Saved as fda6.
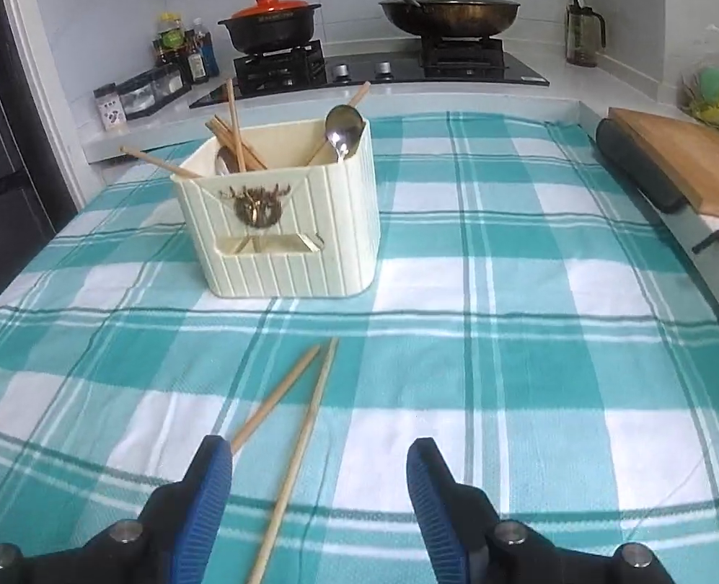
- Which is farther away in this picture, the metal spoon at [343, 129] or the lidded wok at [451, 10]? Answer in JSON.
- {"result": "lidded wok"}
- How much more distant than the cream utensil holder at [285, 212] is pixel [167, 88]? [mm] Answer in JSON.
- {"result_mm": 656}
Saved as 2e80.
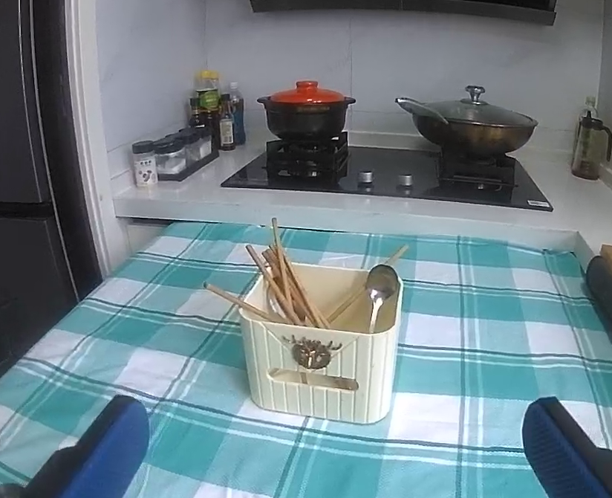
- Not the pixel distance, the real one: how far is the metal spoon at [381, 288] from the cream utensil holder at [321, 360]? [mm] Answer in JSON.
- {"result_mm": 117}
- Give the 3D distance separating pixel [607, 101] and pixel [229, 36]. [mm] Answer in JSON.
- {"result_mm": 1187}
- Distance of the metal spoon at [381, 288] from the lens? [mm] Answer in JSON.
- {"result_mm": 508}
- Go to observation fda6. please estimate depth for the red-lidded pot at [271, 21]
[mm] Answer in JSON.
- {"result_mm": 851}
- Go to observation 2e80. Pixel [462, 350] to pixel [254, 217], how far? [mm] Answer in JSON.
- {"result_mm": 527}
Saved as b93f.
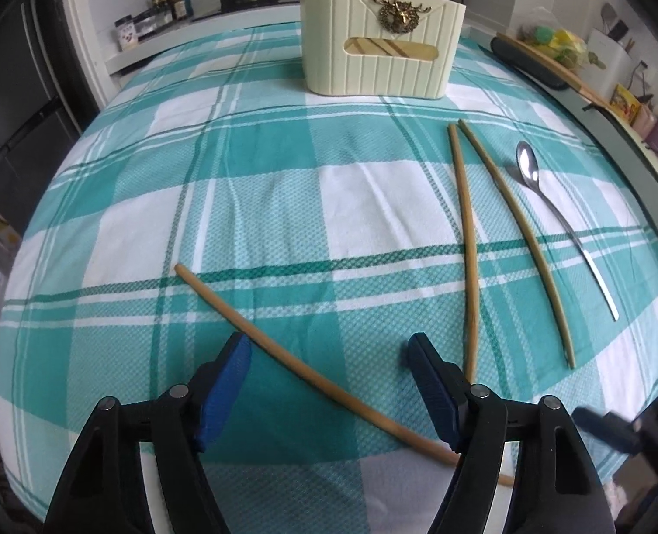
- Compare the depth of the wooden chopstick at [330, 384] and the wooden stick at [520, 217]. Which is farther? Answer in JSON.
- {"result": "wooden stick"}
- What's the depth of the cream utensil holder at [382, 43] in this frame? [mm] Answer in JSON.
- {"result_mm": 185}
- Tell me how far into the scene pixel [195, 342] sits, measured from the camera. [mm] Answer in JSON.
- {"result_mm": 118}
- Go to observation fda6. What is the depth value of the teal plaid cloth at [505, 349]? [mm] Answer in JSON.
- {"result_mm": 322}
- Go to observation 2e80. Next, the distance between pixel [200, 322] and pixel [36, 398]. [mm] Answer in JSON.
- {"result_mm": 267}
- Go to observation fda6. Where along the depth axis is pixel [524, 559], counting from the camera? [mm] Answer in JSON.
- {"result_mm": 67}
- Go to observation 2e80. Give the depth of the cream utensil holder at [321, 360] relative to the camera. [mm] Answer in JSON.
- {"result_mm": 441}
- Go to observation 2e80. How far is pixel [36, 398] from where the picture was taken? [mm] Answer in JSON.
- {"result_mm": 495}
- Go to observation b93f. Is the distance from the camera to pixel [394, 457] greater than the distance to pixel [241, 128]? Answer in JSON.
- {"result": false}
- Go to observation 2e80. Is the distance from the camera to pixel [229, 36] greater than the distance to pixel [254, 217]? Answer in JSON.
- {"result": true}
